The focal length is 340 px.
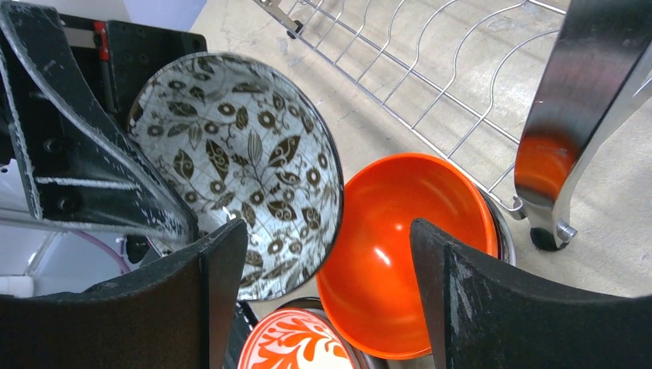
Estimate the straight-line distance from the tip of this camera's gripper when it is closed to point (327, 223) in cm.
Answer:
0.1

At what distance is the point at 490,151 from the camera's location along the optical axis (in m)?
0.264

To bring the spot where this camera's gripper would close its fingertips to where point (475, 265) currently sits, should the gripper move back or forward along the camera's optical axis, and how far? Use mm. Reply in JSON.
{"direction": "back", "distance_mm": 60}

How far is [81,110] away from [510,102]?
281mm

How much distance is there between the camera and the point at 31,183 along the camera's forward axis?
0.511 ft

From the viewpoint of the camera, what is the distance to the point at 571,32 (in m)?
0.078

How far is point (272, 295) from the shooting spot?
6.05 inches

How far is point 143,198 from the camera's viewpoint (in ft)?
0.505

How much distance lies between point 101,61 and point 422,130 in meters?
0.243

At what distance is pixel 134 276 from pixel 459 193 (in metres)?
0.151

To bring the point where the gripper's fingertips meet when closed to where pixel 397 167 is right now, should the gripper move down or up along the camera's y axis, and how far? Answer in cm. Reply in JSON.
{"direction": "up", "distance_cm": 2.9}

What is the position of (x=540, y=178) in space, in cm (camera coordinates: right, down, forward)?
(7.3, -0.4, 11.7)

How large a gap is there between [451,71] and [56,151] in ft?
0.962

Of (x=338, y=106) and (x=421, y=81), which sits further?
(x=338, y=106)

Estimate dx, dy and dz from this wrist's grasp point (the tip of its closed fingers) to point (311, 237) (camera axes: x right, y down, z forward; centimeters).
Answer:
(-0.8, 0.7, 0.6)

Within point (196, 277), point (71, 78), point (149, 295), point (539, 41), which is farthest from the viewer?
point (539, 41)

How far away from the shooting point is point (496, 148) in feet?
0.860

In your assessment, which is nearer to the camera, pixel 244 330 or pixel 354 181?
pixel 354 181

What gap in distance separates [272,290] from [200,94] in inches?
3.83

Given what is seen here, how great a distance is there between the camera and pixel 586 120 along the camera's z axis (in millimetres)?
87

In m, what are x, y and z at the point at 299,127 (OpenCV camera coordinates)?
(-0.016, -0.029, 0.158)

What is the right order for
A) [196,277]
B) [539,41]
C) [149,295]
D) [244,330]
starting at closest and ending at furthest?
[149,295], [196,277], [539,41], [244,330]

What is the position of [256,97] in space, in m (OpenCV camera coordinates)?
(-0.036, -0.044, 0.156)

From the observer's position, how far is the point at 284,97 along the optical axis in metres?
0.153

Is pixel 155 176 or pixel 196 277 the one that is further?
pixel 155 176

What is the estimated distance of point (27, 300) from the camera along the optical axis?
4.3 cm

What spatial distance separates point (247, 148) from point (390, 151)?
0.179 m
